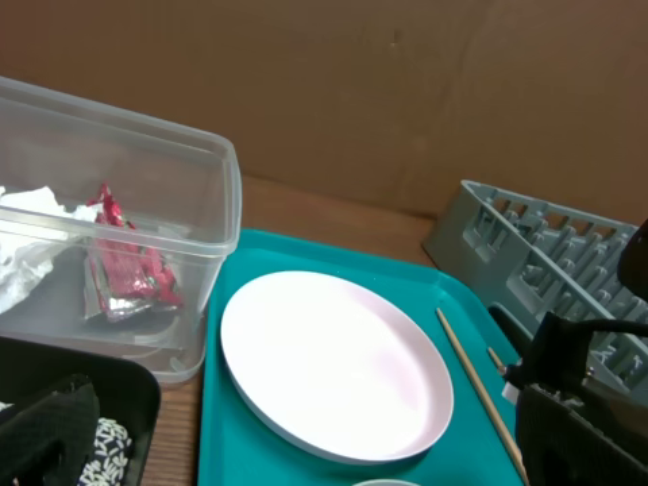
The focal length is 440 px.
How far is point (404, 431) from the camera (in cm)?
31.1
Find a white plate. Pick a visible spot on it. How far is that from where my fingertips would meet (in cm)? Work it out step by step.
Where the fingertips would meet: pixel (305, 399), depth ≈ 9.5 cm
White plate: pixel (336, 363), depth ≈ 34.9 cm
Forward = object depth - fingertip depth = 34.9 - 9.5 = 25.4 cm
Right of the fingertips ≈ 2.2 cm
Down from the fingertips ≈ 6.1 cm
Total distance = √(forward² + right² + down²) = √(25.4² + 2.2² + 6.1²) = 26.2 cm
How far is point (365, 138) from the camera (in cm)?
61.7
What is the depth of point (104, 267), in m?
0.259
